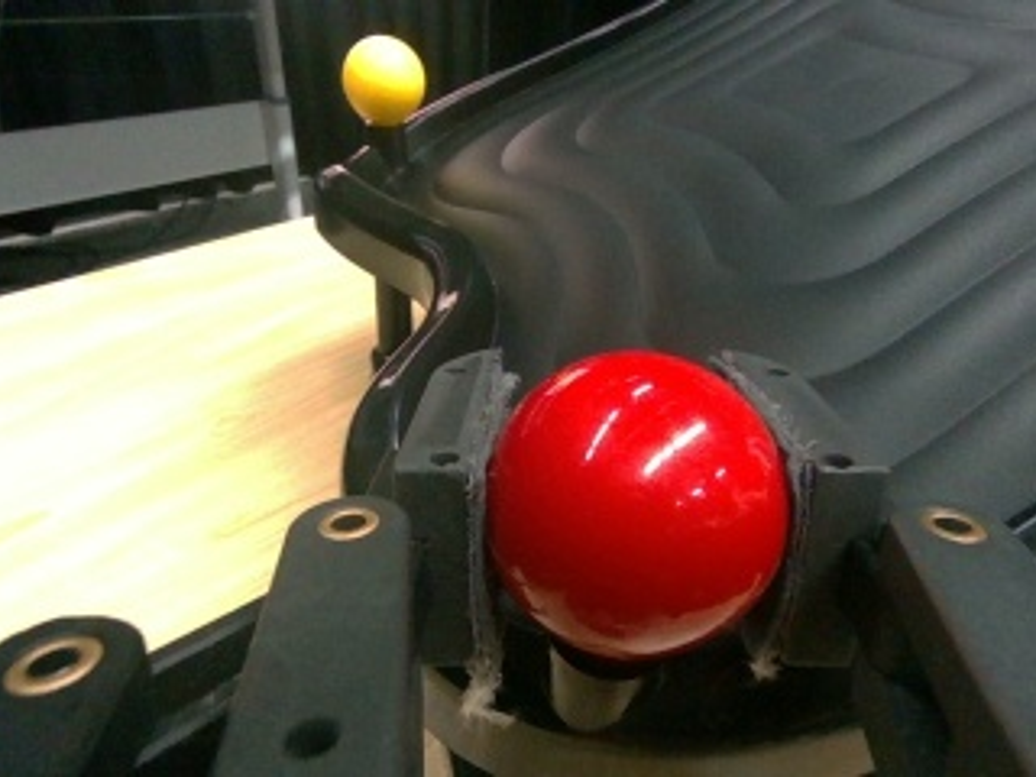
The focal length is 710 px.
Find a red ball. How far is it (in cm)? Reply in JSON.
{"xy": [636, 477], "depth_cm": 7.4}
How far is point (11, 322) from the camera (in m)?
0.362
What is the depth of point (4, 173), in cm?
136.3
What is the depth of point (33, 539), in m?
0.243
